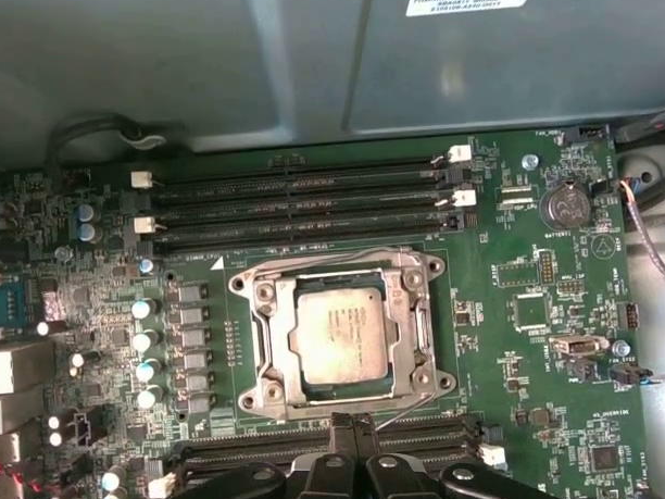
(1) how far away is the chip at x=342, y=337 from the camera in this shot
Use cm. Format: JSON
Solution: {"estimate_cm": 19.6}
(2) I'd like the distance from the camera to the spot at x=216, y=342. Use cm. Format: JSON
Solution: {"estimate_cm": 20.2}
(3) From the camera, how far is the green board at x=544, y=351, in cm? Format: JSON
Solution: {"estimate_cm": 20.7}
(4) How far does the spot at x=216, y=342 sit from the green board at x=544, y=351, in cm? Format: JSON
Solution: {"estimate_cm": 15.8}
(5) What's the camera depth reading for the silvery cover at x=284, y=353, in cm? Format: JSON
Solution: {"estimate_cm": 19.6}
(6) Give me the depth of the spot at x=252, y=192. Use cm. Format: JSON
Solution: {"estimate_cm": 20.5}
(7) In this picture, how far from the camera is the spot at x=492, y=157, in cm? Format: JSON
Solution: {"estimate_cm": 21.2}
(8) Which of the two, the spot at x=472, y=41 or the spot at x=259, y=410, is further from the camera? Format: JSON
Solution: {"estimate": "spot at x=259, y=410"}
